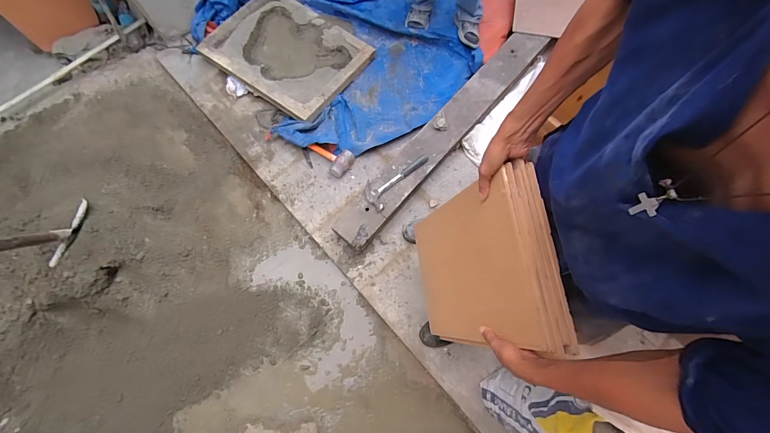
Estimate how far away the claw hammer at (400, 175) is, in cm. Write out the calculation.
Edges: (426, 155), (376, 210)
Actual size across the view ≈ 28.6 cm
Size in pixels = √((426 - 376)² + (210 - 155)²) = 74 px
Focal length ≈ 340 px
Distance = focal length × actual size / size in pixels = 340 × 28.6 / 74 = 131.4 cm
